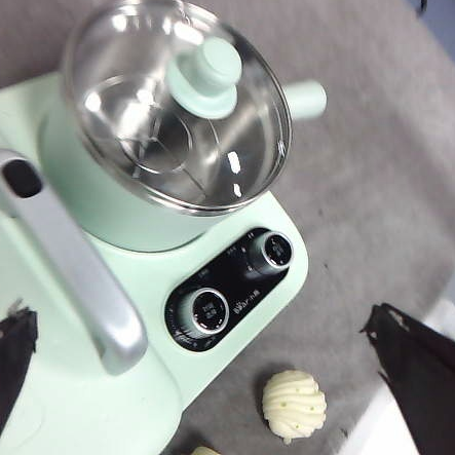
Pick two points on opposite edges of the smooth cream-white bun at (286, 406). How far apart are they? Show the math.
Actual size ≈ 5.4 cm
Opposite edges: (264, 415), (323, 394)
Size in pixels = √((323 − 264)² + (415 − 394)²) = 63 px
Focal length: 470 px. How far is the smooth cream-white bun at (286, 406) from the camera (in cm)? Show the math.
Distance = focal length × actual size ÷ size in pixels = 470 × 5.4 ÷ 63 = 40.3 cm
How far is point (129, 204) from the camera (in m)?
0.28
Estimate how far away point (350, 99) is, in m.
0.63
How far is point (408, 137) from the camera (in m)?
0.66
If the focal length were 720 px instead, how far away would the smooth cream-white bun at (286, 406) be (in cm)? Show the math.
Distance = focal length × actual size ÷ size in pixels = 720 × 5.4 ÷ 63 = 61.7 cm
